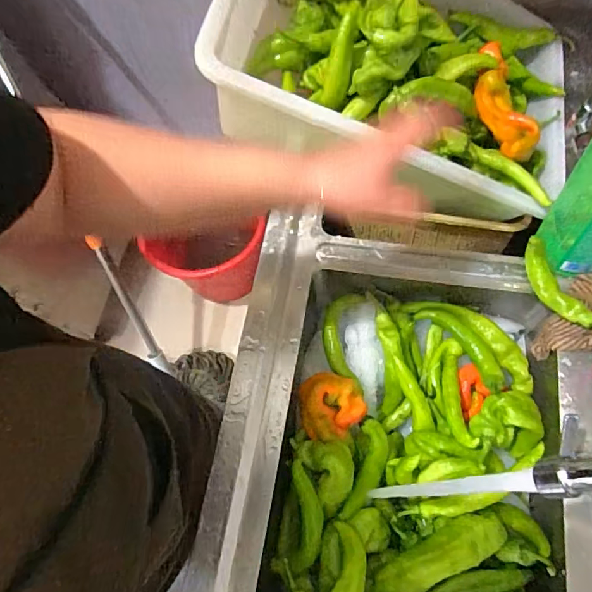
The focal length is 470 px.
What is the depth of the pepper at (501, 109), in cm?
63.5
